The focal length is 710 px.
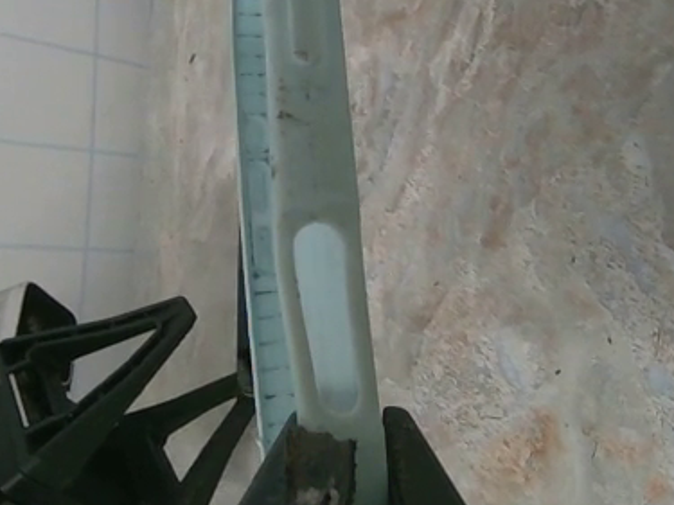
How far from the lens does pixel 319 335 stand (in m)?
0.08

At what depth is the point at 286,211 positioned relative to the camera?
8.3 cm

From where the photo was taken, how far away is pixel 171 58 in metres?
0.49

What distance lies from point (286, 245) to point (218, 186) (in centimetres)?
32.9

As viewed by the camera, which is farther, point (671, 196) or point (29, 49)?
point (29, 49)

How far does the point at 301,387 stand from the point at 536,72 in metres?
0.15

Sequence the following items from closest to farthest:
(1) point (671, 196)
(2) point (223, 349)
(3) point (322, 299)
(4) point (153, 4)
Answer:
(3) point (322, 299) → (1) point (671, 196) → (2) point (223, 349) → (4) point (153, 4)

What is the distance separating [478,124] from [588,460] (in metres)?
0.10

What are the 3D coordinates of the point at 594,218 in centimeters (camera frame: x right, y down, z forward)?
(6.7, -0.9, 18.2)

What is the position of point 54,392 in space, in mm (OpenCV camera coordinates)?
(-107, 53, 272)

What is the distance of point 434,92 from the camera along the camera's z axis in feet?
0.79

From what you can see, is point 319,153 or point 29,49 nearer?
point 319,153

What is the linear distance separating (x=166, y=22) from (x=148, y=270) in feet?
0.61

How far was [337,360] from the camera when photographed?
83 mm

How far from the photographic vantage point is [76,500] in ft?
0.86

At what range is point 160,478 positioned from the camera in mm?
321

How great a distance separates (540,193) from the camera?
0.650ft

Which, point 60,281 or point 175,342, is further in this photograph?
point 60,281

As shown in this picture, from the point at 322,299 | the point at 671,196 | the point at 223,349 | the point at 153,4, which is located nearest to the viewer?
the point at 322,299

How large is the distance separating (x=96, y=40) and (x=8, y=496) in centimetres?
46.2

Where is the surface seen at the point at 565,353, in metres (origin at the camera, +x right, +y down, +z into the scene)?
(0.061, 0.026, 0.189)

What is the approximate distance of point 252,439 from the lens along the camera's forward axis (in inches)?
13.62
